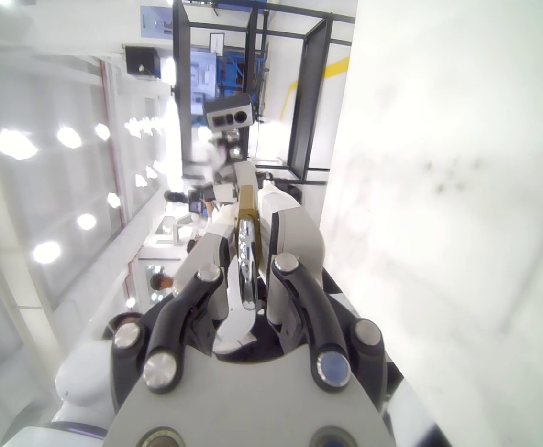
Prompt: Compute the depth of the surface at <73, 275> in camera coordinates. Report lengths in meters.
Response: Roughly 4.087 m.

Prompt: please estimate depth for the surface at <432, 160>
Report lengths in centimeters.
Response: Roughly 27.4 cm.

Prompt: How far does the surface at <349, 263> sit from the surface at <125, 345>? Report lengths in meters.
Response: Roughly 0.431 m.

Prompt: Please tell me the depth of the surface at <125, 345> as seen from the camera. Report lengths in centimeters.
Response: Roughly 6.6 cm.

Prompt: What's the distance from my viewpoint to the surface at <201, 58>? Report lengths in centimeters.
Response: Roughly 373.0 cm.

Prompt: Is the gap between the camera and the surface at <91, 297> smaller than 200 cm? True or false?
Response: False.

